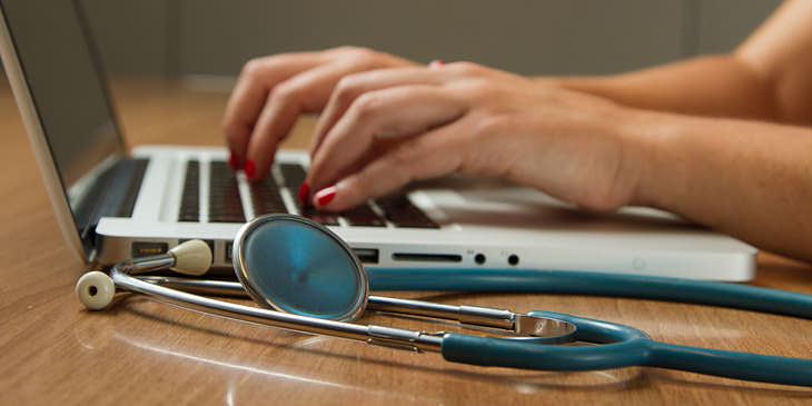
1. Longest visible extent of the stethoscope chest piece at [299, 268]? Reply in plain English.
Estimated 0.044 metres.
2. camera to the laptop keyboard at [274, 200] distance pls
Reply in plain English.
Looks like 0.496 metres.
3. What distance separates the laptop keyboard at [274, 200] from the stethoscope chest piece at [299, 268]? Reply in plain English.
Approximately 0.142 metres.
